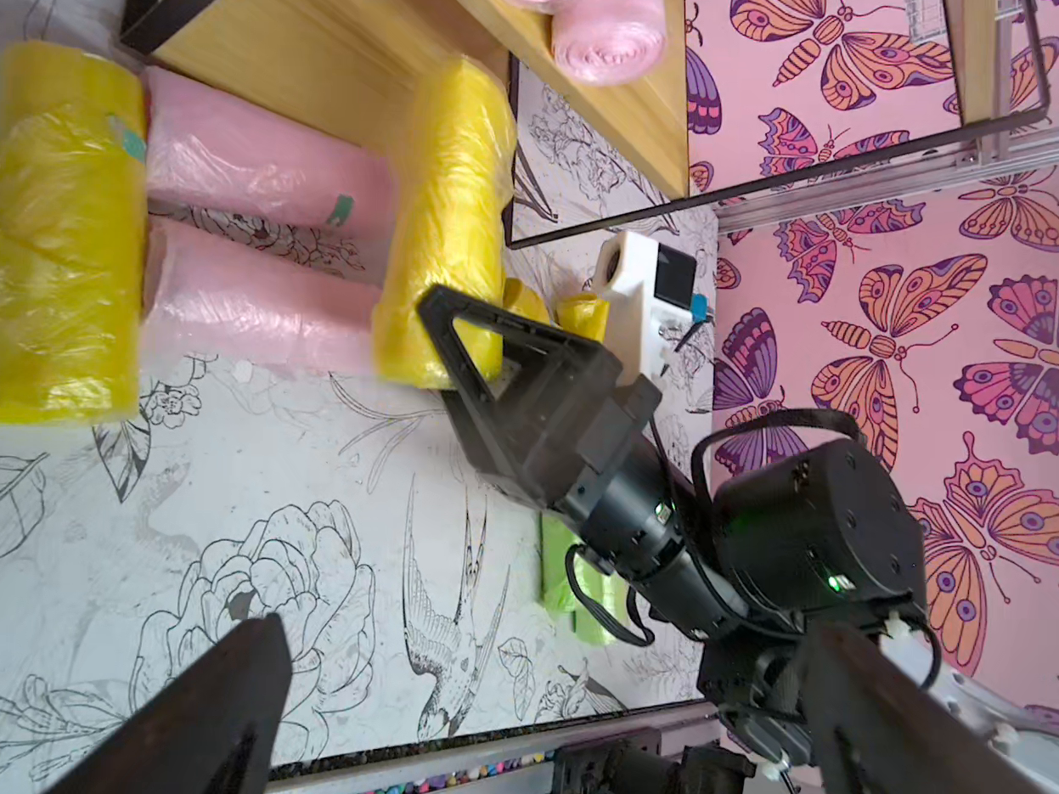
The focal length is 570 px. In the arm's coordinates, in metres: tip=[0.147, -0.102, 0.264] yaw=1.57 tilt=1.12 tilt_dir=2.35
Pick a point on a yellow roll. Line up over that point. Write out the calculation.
Yellow roll: pixel (53, 285)
Where the gripper would land: (42, 544)
Offset right in the image: about -0.023 m
Offset up in the image: about 0.091 m
Image right, in the arm's axes = (cos(yaw), sin(yaw)) = (cos(1.57), sin(1.57)) = (0.001, 1.000)
Image up, in the arm's axes = (-sin(yaw), cos(yaw)) = (-1.000, 0.001)
Move = offset right * image right + offset up * image up = -0.023 * (0.001, 1.000) + 0.091 * (-1.000, 0.001) = (-0.091, -0.023) m
Target = tip + move = (0.147, -0.102) + (-0.091, -0.023) = (0.056, -0.125) m
Length of the move = sqrt((-0.091)^2 + (-0.023)^2) = 0.094 m
Lined up before moving (within 0.02 m)? 0.094 >= 0.02, so no
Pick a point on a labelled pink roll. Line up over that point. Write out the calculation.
Labelled pink roll: pixel (233, 158)
Where the gripper would land: (42, 544)
Offset right in the image: about 0.037 m
Offset up in the image: about 0.167 m
Image right, in the arm's axes = (cos(yaw), sin(yaw)) = (cos(1.57), sin(1.57)) = (0.001, 1.000)
Image up, in the arm's axes = (-sin(yaw), cos(yaw)) = (-1.000, 0.001)
Move = offset right * image right + offset up * image up = 0.037 * (0.001, 1.000) + 0.167 * (-1.000, 0.001) = (-0.167, 0.037) m
Target = tip + move = (0.147, -0.102) + (-0.167, 0.037) = (-0.020, -0.065) m
Length of the move = sqrt((-0.167)^2 + 0.037^2) = 0.171 m
Lined up before moving (within 0.02 m)? 0.171 >= 0.02, so no
